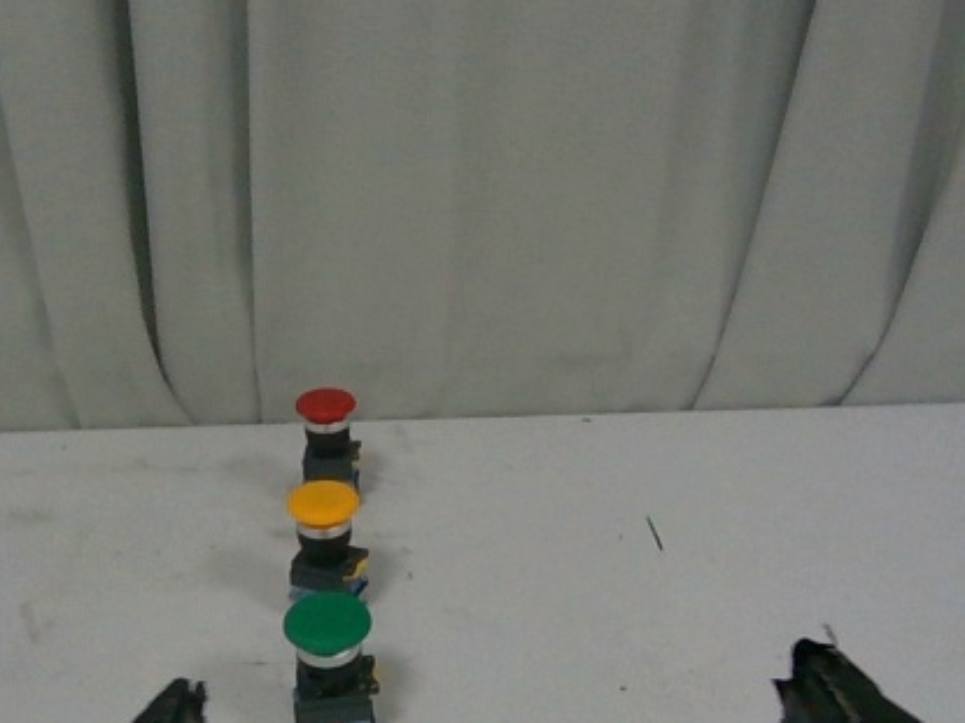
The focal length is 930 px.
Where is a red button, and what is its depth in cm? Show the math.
Position in the image: (320, 406)
Opposite edges: (297, 405), (355, 405)
Size in pixels = 355 - 297 = 58 px
Physical size: about 3.7 cm
Distance = focal length * physical size / size in pixels = 930 * 3.7 / 58 = 59.3 cm
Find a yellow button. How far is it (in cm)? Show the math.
Position in the image: (320, 502)
Opposite edges: (290, 504), (357, 504)
Size in pixels = 357 - 290 = 67 px
Physical size: about 3.6 cm
Distance = focal length * physical size / size in pixels = 930 * 3.6 / 67 = 50.0 cm
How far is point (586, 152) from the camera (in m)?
0.58
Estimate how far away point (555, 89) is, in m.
0.56
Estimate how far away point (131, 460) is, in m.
0.67
